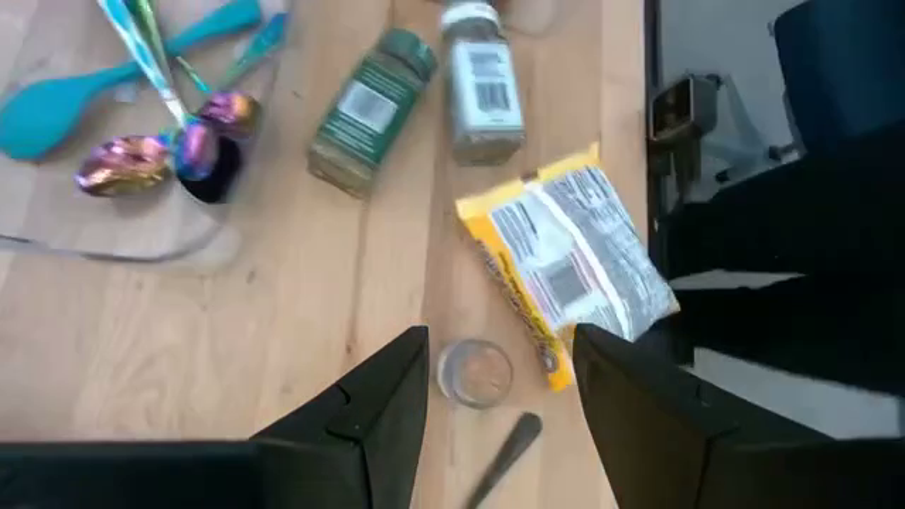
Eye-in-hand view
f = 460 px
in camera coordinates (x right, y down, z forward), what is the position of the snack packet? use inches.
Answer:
2.9, 0.4, 11.9
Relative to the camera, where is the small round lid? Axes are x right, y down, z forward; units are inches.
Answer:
0.4, 2.5, 10.1
